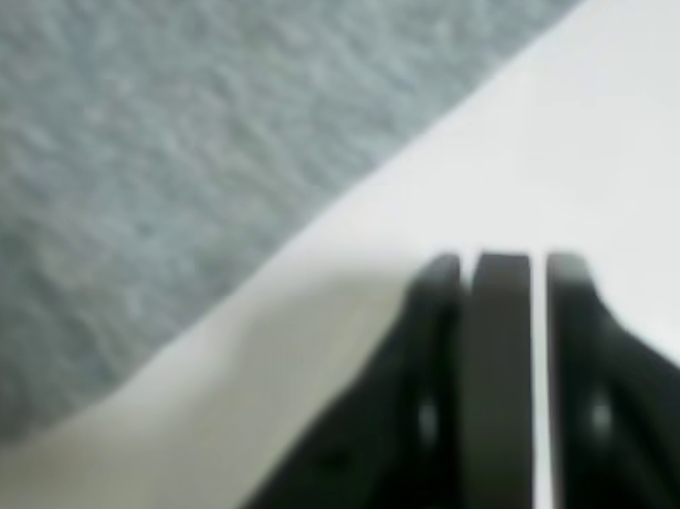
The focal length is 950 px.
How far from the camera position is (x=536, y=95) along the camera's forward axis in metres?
0.144

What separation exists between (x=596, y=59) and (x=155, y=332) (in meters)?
0.077

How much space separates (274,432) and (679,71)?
0.082 m

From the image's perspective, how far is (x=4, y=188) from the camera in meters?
0.144

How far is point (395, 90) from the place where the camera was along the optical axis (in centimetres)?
14.5

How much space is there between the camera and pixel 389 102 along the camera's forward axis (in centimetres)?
14.4

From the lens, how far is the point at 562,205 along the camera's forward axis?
0.457ft

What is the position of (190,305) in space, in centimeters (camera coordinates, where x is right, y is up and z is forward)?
(-2.0, -0.8, 13.9)

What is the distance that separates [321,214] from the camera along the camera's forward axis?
141mm

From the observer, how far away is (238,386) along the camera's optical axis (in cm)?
13.6

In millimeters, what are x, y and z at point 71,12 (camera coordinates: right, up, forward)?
(-37, 34, 150)

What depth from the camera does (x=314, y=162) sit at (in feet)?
0.468

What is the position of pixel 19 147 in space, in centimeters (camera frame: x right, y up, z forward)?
(-4.3, 1.4, 14.6)

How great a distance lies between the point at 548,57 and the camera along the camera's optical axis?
14.5cm

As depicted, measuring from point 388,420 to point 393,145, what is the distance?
0.216ft
